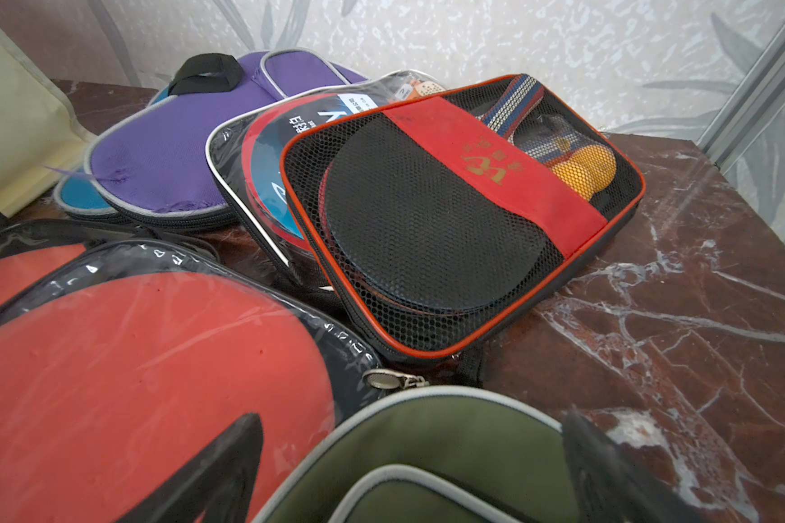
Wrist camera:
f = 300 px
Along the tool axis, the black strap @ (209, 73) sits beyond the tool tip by 255 mm.
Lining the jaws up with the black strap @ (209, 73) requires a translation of 187 mm to the left and 102 mm up.
